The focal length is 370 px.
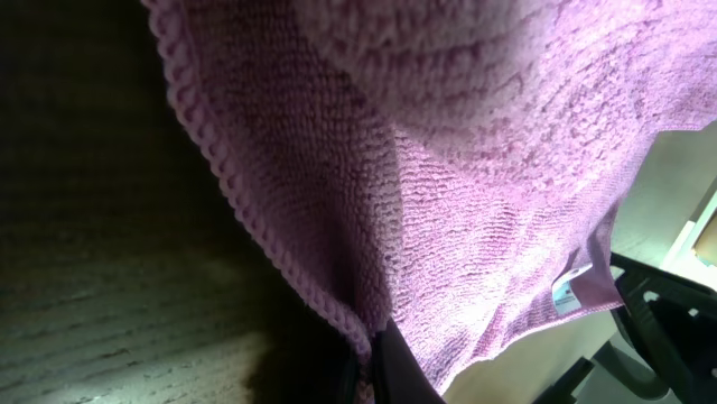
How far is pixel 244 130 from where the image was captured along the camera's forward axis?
0.064m

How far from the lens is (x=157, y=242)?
6.3 centimetres

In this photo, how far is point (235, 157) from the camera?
2.51 inches

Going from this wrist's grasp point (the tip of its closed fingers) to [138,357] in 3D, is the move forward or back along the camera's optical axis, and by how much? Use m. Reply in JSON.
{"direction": "back", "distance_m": 0.025}

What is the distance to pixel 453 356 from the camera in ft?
0.565

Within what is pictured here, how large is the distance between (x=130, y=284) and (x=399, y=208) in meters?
0.061

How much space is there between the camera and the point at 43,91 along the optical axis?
0.045 m

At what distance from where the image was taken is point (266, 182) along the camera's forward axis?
0.230 feet

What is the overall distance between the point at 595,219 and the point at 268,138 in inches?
9.18

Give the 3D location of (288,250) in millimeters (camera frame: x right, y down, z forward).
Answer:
(-15, 10, 77)

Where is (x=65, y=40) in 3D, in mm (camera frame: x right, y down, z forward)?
(-36, -20, 44)

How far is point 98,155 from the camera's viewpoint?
52 mm

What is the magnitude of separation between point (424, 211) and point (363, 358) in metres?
0.043

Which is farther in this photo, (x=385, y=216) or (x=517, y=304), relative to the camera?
(x=517, y=304)

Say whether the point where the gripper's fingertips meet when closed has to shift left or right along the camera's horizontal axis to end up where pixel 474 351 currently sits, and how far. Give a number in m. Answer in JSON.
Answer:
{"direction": "right", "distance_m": 0.061}

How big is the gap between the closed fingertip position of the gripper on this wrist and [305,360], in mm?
19

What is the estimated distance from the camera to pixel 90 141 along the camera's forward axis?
5.0cm

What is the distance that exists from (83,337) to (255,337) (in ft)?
0.115

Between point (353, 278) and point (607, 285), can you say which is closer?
point (353, 278)

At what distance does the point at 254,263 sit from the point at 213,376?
0.102 feet

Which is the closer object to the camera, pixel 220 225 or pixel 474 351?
pixel 220 225

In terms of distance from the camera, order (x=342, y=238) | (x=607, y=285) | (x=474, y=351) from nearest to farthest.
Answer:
(x=342, y=238)
(x=474, y=351)
(x=607, y=285)

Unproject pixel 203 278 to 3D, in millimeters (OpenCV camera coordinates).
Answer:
(-31, 15, 71)

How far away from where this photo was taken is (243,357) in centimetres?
8.8

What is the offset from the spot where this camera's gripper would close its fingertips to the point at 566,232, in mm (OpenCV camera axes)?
(116, -17, 109)

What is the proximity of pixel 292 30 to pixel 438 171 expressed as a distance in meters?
0.055

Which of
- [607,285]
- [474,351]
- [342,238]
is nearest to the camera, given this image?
[342,238]
